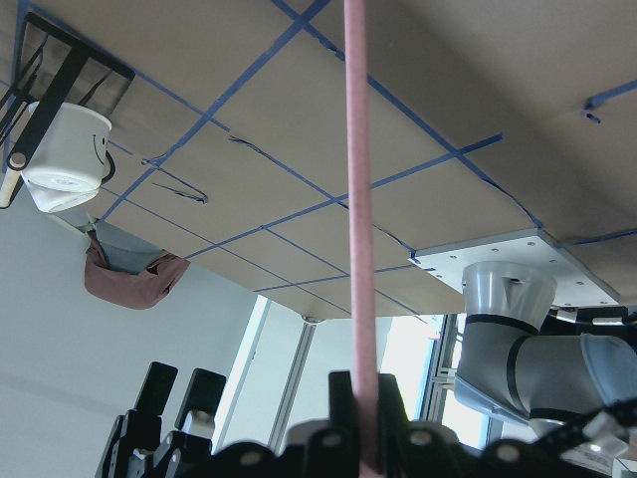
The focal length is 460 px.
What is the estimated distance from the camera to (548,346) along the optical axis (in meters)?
0.645

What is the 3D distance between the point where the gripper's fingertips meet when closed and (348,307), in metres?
1.133

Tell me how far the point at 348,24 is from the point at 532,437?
710 mm

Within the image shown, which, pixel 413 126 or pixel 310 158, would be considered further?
pixel 310 158

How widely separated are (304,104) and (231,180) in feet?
0.909

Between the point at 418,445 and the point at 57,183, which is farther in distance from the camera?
the point at 57,183

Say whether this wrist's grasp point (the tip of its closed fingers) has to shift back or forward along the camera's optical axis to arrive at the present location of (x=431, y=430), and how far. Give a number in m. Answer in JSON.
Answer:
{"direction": "back", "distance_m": 0.040}

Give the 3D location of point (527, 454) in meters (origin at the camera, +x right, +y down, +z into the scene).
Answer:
(0.046, 0.050, 0.105)

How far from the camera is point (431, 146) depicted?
0.557 m

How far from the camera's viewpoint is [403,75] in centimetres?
46.9

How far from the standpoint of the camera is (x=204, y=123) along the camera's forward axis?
65.0cm

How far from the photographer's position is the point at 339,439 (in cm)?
11.2

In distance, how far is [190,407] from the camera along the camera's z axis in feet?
0.951

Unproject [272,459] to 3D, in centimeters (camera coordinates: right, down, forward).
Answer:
(-1.2, 5.2, 10.7)

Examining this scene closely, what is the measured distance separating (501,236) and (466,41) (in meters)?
0.356

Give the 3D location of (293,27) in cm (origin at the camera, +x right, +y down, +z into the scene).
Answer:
(-3.0, -20.5, 45.2)

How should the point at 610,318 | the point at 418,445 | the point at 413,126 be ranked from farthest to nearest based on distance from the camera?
the point at 610,318 > the point at 413,126 > the point at 418,445

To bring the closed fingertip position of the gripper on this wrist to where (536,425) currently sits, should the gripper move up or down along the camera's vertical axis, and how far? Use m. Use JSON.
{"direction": "down", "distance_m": 0.188}

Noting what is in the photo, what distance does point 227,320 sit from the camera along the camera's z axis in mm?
2448

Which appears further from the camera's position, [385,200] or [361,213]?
[385,200]

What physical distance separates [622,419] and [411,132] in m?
0.423

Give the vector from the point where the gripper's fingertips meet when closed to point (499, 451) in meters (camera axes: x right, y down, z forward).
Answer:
(0.031, -0.009, -0.051)

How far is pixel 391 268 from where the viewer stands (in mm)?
935

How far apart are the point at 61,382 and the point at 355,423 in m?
2.269

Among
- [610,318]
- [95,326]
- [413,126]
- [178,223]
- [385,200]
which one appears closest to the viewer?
[413,126]

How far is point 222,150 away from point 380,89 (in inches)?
11.96

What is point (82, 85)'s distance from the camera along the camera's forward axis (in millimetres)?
618
